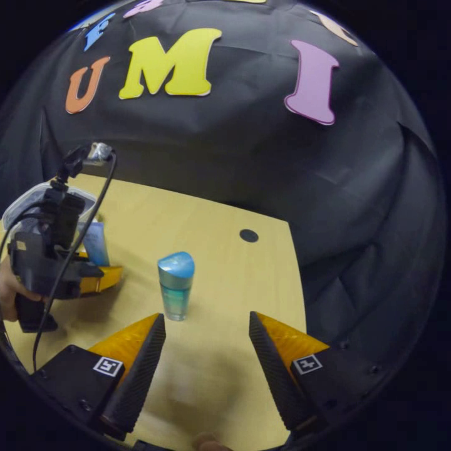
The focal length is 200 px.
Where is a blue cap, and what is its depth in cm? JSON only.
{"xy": [177, 265], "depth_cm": 21.5}
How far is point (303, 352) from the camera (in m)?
0.080
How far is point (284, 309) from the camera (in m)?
0.364
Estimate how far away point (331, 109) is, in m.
0.372
